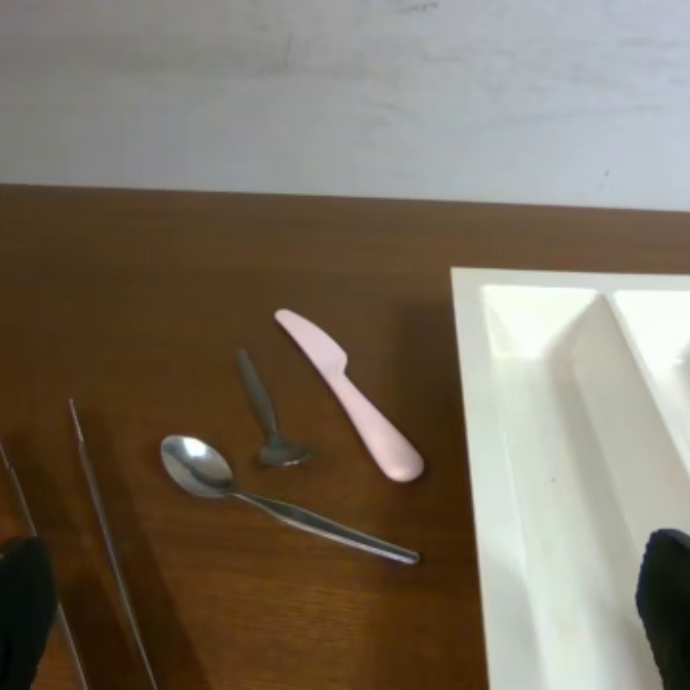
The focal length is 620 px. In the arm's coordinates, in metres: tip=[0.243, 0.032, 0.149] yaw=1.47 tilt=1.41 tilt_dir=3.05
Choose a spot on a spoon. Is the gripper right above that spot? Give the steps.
Spoon: pixel (198, 468)
Where the gripper would land: below the picture
Gap right in the picture ~ -0.082 m
Gap up in the picture ~ 0.171 m
Picture right, in the arm's axes = (cos(yaw), sin(yaw)) = (cos(1.47), sin(1.47)) = (0.101, 0.995)
Picture up, in the arm's axes = (-sin(yaw), cos(yaw)) = (-0.995, 0.101)
Move = gap right * picture right + gap up * picture up = -0.082 * (0.101, 0.995) + 0.171 * (-0.995, 0.101) = (-0.178, -0.064) m
Goal = tip + move = (0.243, 0.032) + (-0.178, -0.064) = (0.065, -0.032) m
Distance to move = sqrt((-0.178)**2 + (-0.064)**2) = 0.189 m
Lined up (within 0.02 m)? 0.189 >= 0.02, so no
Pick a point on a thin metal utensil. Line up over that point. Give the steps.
Thin metal utensil: pixel (23, 506)
Where the gripper would land: below the picture
Gap right in the picture ~ -0.165 m
Gap up in the picture ~ 0.146 m
Picture right, in the arm's axes = (cos(yaw), sin(yaw)) = (cos(1.47), sin(1.47)) = (0.101, 0.995)
Picture up, in the arm's axes = (-sin(yaw), cos(yaw)) = (-0.995, 0.101)
Move = gap right * picture right + gap up * picture up = -0.165 * (0.101, 0.995) + 0.146 * (-0.995, 0.101) = (-0.162, -0.149) m
Goal = tip + move = (0.243, 0.032) + (-0.162, -0.149) = (0.081, -0.117) m
Distance to move = sqrt((-0.162)**2 + (-0.149)**2) = 0.220 m
Already lined up (within 0.02 m)? 0.220 >= 0.02, so no
